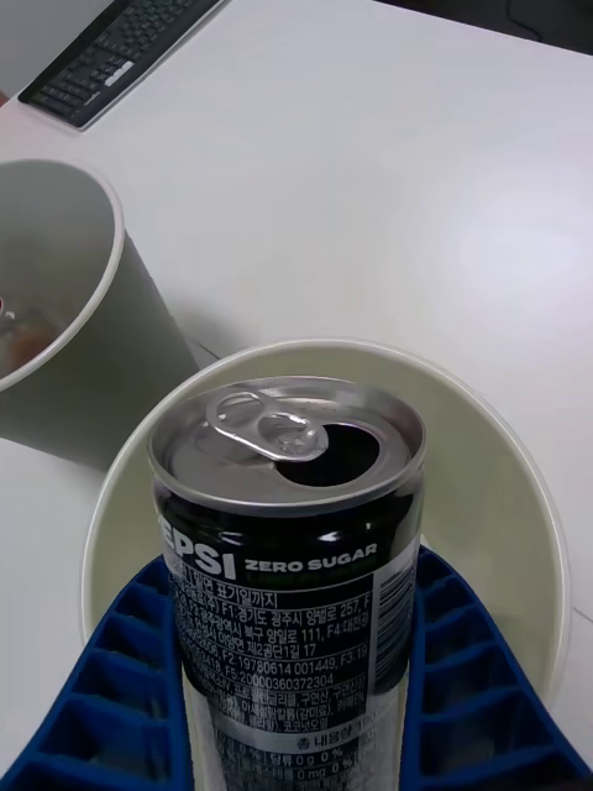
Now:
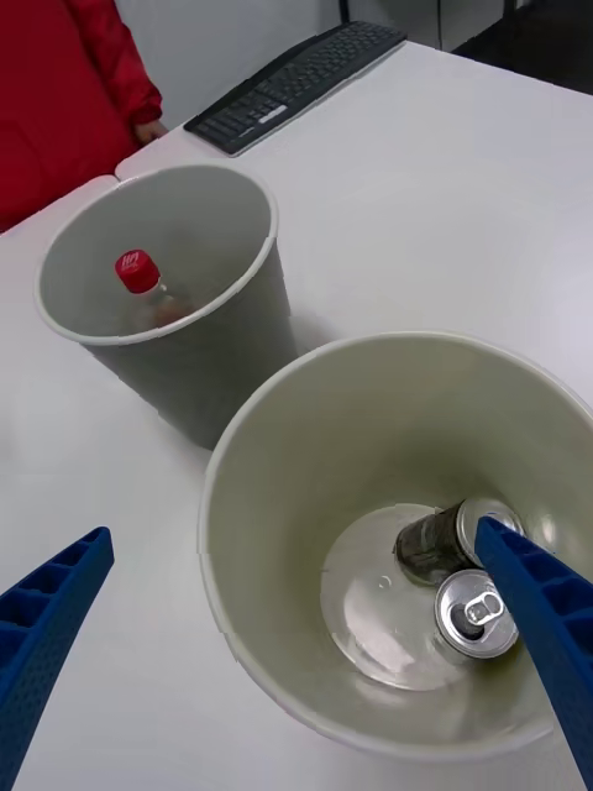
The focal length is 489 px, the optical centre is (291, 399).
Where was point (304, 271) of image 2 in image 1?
[182, 255]
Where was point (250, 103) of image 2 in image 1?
[91, 61]
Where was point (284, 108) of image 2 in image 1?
[131, 64]
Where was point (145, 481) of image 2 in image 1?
[46, 522]
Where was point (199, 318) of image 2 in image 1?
[46, 360]
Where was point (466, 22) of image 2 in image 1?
out of view
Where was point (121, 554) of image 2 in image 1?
[34, 609]
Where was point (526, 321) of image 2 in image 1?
[418, 280]
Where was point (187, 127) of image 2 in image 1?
[23, 98]
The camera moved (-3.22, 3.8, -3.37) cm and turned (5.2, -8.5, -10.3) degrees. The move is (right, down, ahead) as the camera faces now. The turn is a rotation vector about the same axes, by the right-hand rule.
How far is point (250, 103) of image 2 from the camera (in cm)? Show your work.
Same point in image 1: (91, 61)
Lens distortion: too large to triangulate
Depth by eye ≈ 91.3 cm
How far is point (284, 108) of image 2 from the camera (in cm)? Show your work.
Same point in image 1: (131, 64)
Lens distortion: too large to triangulate
Depth by eye ≈ 87.3 cm
